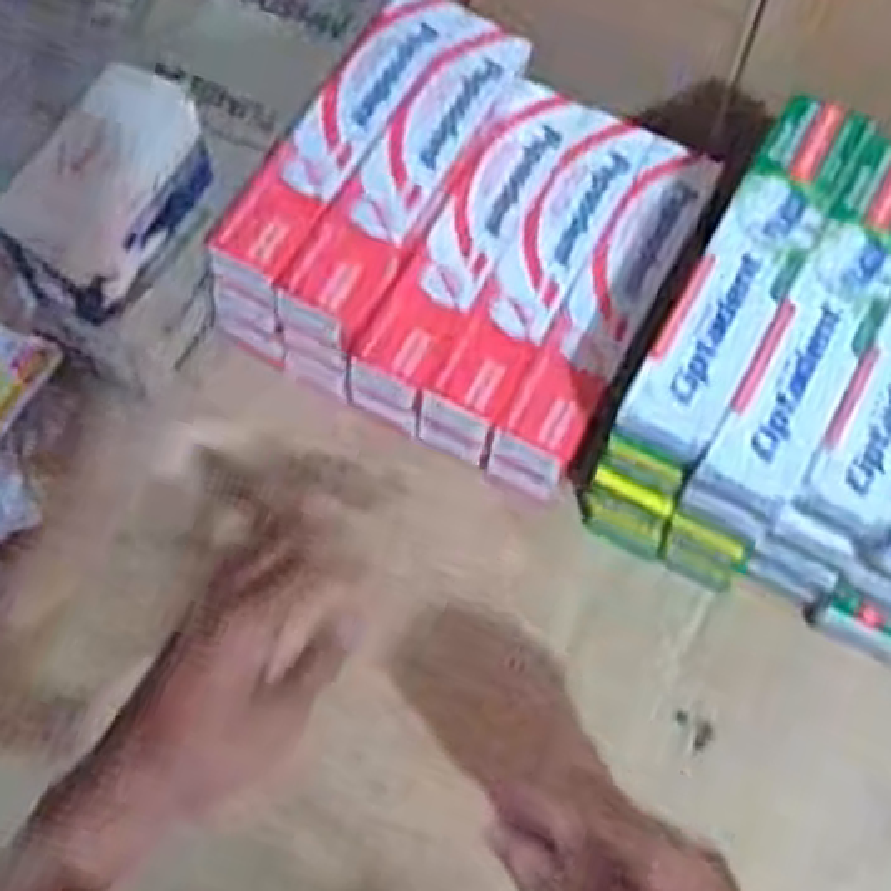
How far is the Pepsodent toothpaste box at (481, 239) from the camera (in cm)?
75.5
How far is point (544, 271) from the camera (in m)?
0.734
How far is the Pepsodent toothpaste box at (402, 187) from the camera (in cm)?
73.7
